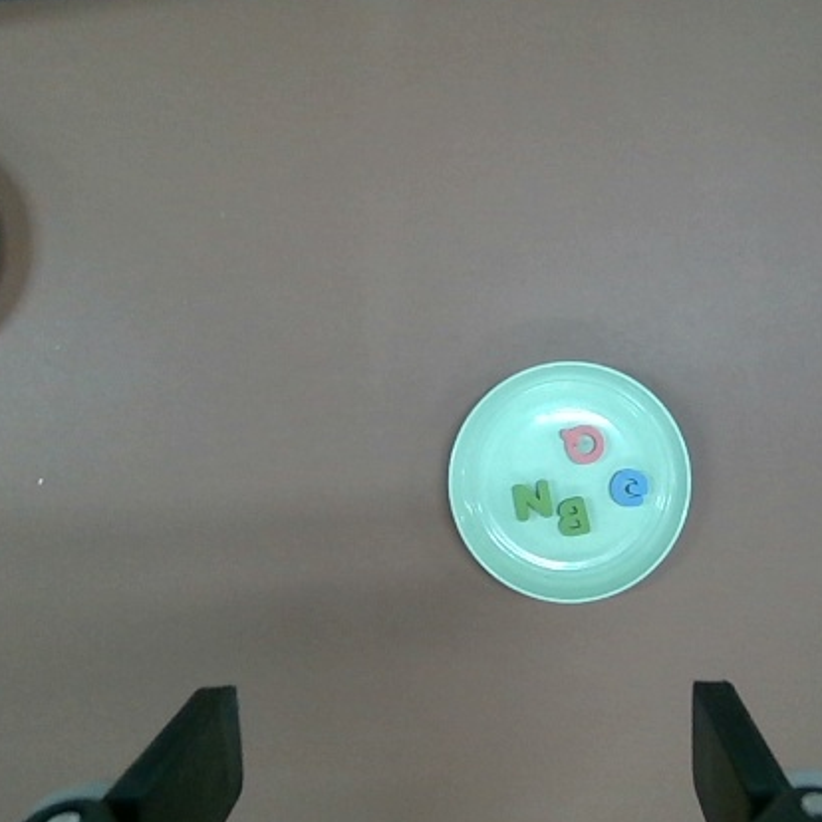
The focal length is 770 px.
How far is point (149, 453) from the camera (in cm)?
66.0
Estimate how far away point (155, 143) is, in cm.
65.4
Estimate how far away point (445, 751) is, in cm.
66.0
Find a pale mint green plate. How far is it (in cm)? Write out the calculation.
Location: (566, 459)
Edge pixels: (449, 482), (689, 482)
Apparent size = 689 − 449 = 240 px
Physical size ≈ 19.7 cm
Depth = focal length × physical size / apparent size = 770 × 19.7 / 240 = 63.2 cm
